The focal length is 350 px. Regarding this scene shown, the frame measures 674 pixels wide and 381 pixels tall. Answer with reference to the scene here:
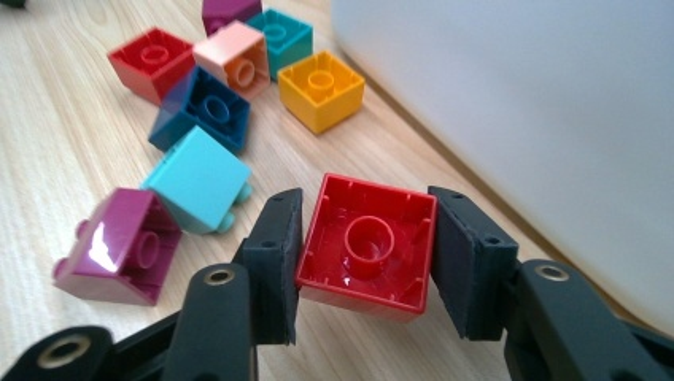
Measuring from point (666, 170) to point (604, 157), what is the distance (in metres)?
0.015

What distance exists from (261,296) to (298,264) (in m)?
0.014

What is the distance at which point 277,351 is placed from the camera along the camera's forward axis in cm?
12.2

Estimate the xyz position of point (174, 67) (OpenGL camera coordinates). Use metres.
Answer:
(-0.081, 0.061, -0.171)

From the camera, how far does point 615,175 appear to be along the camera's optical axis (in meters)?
0.106

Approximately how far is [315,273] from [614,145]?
96mm

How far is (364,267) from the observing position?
0.281 feet

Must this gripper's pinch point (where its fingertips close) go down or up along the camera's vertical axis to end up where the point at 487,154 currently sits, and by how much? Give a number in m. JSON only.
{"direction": "up", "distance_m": 0.022}

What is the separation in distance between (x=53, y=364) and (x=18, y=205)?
13.8 cm

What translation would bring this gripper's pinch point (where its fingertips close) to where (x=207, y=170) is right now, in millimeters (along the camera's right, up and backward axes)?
(-59, 14, -23)

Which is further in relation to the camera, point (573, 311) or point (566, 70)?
point (566, 70)

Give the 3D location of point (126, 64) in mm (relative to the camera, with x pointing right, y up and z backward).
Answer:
(-109, 66, -178)

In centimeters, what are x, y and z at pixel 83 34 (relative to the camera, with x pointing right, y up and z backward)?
(-16.0, 9.9, -21.7)

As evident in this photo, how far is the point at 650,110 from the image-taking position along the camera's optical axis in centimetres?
9.0

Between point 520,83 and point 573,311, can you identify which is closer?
point 573,311

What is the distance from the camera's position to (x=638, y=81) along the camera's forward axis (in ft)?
0.292

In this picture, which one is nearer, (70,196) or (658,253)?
(658,253)

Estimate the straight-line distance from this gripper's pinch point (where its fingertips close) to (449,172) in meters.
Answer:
0.078

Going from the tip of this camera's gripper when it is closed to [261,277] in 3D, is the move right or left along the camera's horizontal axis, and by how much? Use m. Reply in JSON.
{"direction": "left", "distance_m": 0.024}

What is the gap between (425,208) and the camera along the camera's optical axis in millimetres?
93

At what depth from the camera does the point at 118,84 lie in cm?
19.2

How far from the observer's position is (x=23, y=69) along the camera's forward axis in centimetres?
19.5

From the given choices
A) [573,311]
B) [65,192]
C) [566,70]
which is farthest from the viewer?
[65,192]

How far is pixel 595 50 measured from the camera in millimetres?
93

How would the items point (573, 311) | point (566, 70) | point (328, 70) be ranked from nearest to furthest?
point (573, 311) < point (566, 70) < point (328, 70)

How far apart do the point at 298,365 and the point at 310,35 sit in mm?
167

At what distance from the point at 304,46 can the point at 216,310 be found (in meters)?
0.171
